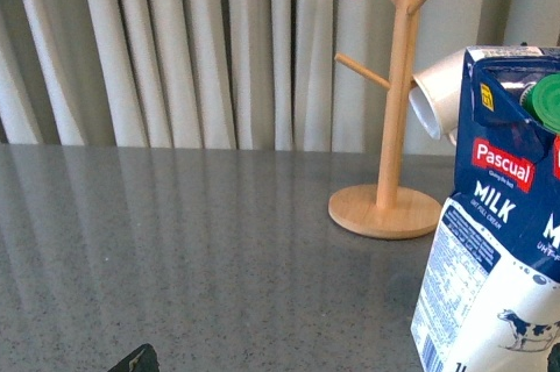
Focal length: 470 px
How far does the hand have to reach forward to get level with the cup at (434, 100)?
A: 14.4in B: 22.2in
=> A
Q: lateral offset of the wooden mug tree at (382, 210) from the end effector's fingertips.
A: right: 3.1in B: left: 3.1in
=> A
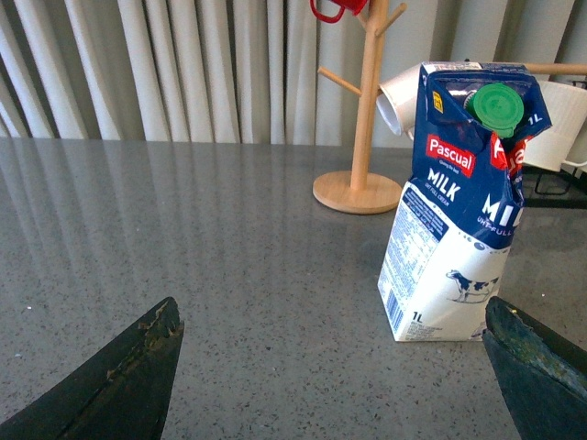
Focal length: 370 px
How far does the hand have to reach forward to get level with the wooden mug tree?
A: 15.1in B: 8.7in C: 5.0in D: 2.9in
=> A
Q: lateral offset of the small white cup at (396, 103) from the end effector's fingertips.
A: right: 4.5in B: left: 4.5in
=> A
